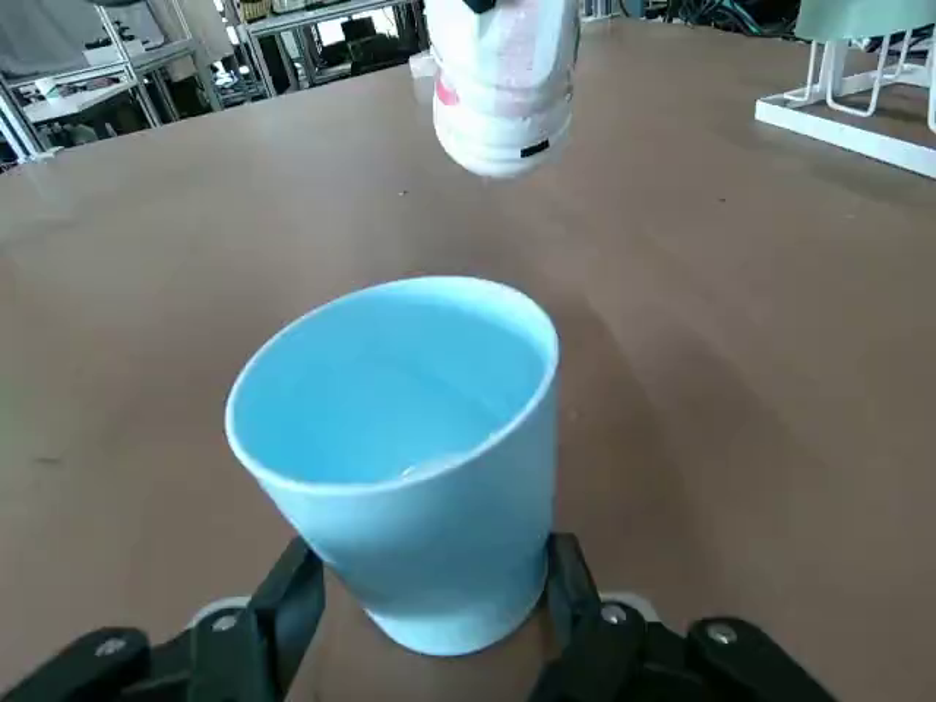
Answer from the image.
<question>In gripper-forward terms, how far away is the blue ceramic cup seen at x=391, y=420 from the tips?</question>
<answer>around 3.0 cm</answer>
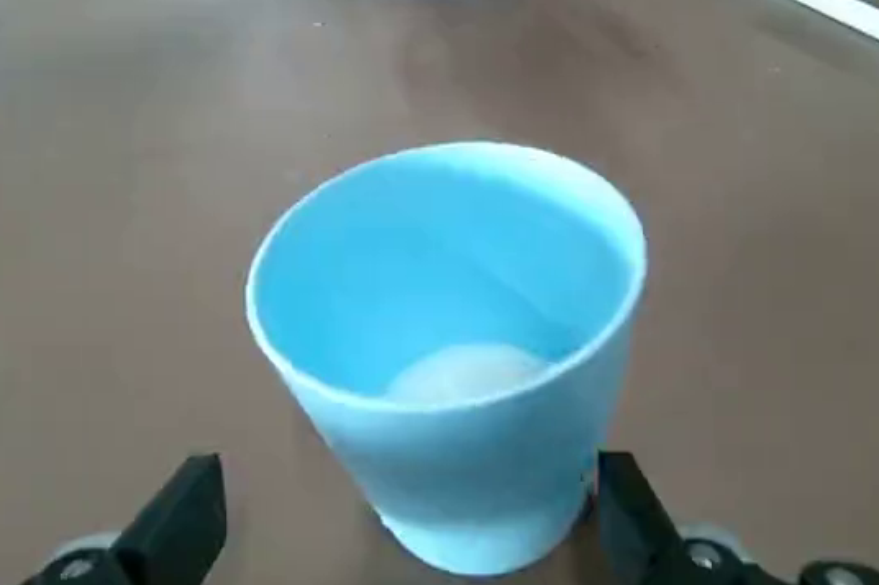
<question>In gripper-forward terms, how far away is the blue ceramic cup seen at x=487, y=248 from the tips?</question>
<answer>around 1.5 cm</answer>
